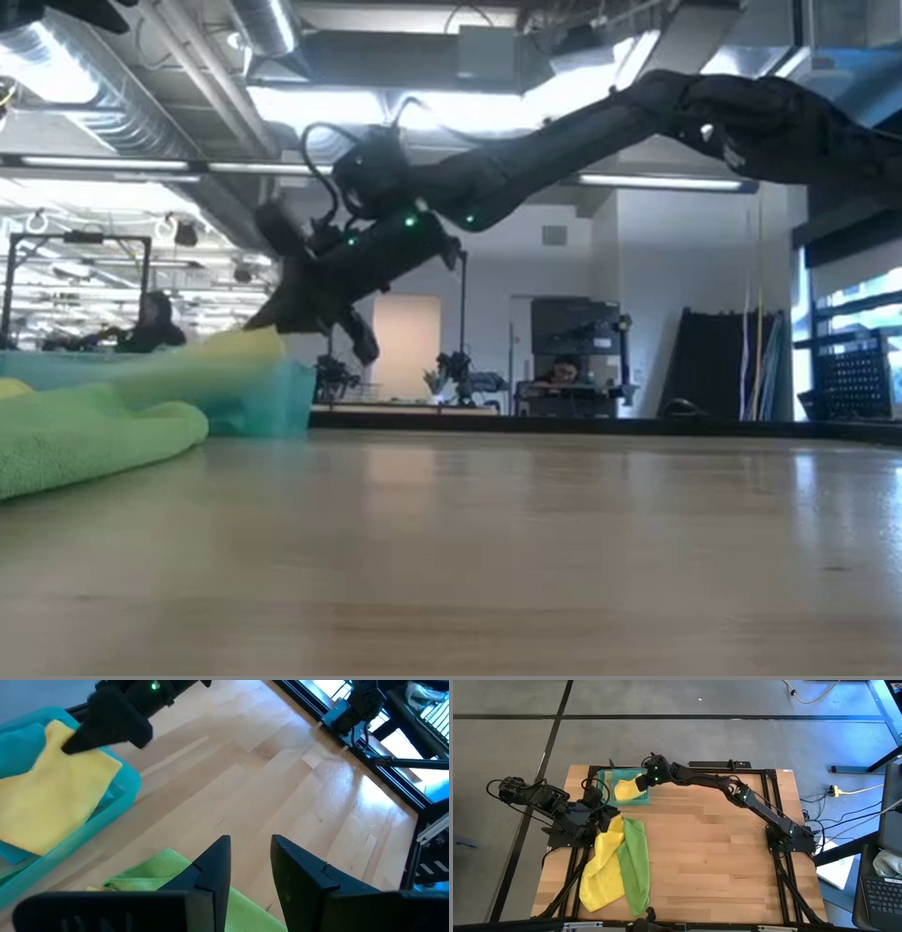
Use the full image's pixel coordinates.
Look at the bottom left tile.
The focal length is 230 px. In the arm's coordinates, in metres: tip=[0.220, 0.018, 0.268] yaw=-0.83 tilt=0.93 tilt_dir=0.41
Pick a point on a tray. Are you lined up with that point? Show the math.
Tray: at (106, 813)
Where the gripper would land if lowered vertically: (158, 906)
Gap right in the picture ≈ -0.095 m
Gap up in the picture ≈ 0.113 m
Picture right, in the arm's axes = (cos(yaw), sin(yaw)) = (cos(-0.83), sin(-0.83)) = (0.675, -0.738)
Picture up, in the arm's axes = (-sin(yaw), cos(yaw)) = (0.738, 0.675)
Move = gap right × picture right + gap up × picture up = -0.095 × (0.675, -0.738) + 0.113 × (0.738, 0.675) = (0.019, 0.146) m
Goal = tip + move = (0.220, 0.018) + (0.019, 0.146) = (0.239, 0.164) m
Length of the move = √(0.019² + 0.146²) = 0.147 m
Lined up (within 0.02 m)? 0.147 ≥ 0.02, so no
